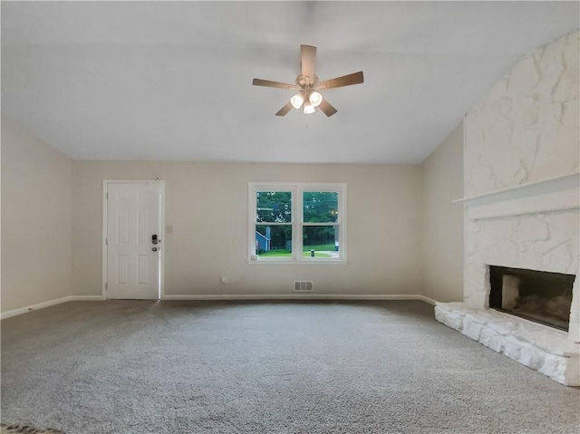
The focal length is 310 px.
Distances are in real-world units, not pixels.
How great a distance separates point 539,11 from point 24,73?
16.6 ft

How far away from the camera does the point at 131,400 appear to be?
2.07 meters

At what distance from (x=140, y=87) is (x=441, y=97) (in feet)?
11.9

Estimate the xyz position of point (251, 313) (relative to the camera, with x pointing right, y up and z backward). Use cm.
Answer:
(-54, -134, -440)

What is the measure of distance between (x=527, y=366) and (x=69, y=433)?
331cm

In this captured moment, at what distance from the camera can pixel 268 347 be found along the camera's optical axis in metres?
3.06

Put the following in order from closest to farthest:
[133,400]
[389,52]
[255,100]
[133,400], [389,52], [255,100]

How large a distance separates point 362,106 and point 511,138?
5.61ft

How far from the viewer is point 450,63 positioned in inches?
133

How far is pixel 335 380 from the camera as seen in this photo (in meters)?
2.35

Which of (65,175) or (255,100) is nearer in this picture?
(255,100)

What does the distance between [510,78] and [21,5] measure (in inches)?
186

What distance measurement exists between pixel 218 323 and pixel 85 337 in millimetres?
1404

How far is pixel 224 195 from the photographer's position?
17.8 ft

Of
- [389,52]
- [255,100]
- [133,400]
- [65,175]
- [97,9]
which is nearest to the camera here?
[133,400]

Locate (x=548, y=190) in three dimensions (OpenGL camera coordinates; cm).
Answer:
(234, 24, -285)

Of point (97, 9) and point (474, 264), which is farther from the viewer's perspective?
point (474, 264)

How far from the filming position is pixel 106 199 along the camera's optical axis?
5.36m

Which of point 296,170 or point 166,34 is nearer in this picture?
point 166,34

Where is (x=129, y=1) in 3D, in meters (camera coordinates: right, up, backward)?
(-1.31, 1.75, -2.56)

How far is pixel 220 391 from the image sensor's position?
2174 mm

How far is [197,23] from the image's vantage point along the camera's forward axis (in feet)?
9.18

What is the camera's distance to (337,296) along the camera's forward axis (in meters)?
5.41
